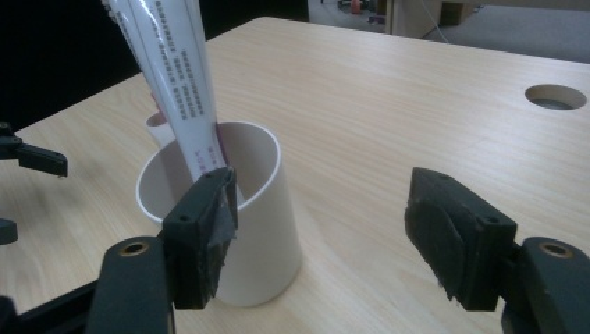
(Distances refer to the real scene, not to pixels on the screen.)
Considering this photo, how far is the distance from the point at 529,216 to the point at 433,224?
0.185 meters

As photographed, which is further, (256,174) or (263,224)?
(256,174)

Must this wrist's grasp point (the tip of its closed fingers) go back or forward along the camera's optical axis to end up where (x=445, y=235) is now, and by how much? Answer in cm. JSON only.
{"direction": "back", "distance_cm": 3.5}

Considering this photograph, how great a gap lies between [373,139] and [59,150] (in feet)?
1.255

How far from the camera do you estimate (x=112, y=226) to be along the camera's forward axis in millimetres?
271

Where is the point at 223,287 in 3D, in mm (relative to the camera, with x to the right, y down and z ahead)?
(-43, 73, 182)

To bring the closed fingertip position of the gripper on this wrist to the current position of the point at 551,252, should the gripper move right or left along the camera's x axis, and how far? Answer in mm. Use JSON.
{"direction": "right", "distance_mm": 44}

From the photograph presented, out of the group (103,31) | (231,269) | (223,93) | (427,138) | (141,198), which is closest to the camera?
(141,198)

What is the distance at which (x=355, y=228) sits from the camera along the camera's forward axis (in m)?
0.229

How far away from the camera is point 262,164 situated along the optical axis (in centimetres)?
19.5

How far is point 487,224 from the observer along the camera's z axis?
0.065 metres

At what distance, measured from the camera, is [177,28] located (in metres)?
0.138

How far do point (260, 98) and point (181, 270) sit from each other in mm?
343

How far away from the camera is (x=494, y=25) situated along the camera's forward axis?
6.197 ft

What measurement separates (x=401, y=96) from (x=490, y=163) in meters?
0.128

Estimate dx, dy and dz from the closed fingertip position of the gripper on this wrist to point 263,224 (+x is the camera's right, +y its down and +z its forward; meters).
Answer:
(-0.024, 0.022, 0.039)

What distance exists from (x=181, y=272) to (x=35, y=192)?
1.185 ft

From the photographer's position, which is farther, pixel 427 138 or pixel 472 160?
pixel 427 138

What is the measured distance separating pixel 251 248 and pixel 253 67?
36.1 cm

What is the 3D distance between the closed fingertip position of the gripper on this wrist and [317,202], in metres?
0.143

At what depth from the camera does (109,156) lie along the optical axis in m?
0.351

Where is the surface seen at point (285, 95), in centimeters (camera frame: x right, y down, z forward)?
(-1.1, -9.2, 38.8)

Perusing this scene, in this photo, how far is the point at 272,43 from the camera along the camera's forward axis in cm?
51.8

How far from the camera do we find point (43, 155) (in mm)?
278

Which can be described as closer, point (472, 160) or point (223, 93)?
point (472, 160)

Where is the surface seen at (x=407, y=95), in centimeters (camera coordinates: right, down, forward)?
(12.9, -8.2, 34.6)

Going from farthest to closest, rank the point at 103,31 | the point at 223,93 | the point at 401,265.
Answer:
the point at 103,31 > the point at 223,93 > the point at 401,265
